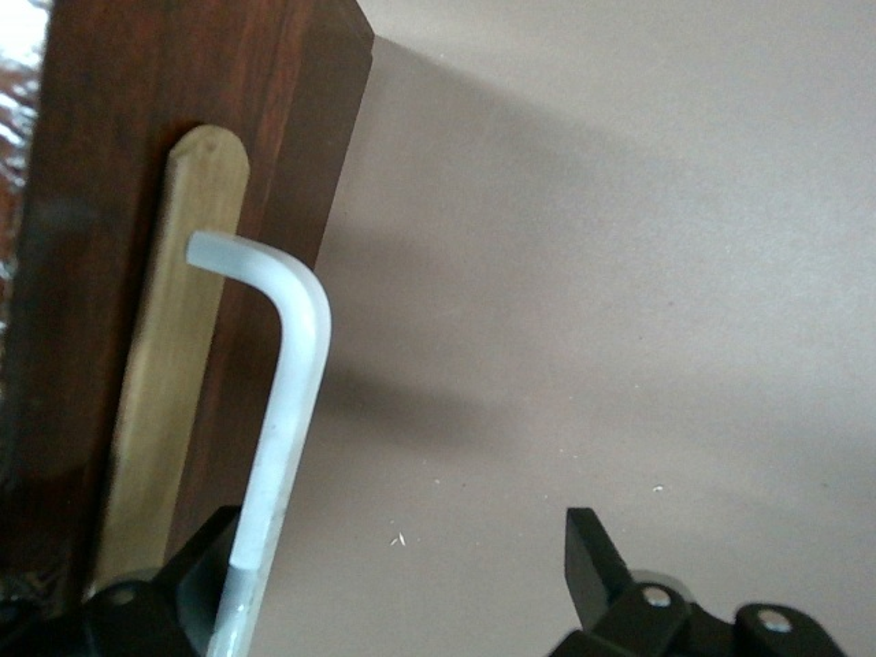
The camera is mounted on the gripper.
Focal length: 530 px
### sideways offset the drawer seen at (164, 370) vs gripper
2.2 in to the left

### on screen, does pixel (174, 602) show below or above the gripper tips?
below

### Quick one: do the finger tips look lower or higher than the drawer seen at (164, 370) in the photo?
lower

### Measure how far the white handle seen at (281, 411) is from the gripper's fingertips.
about 2.8 in

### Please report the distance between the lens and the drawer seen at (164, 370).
about 4.9 in

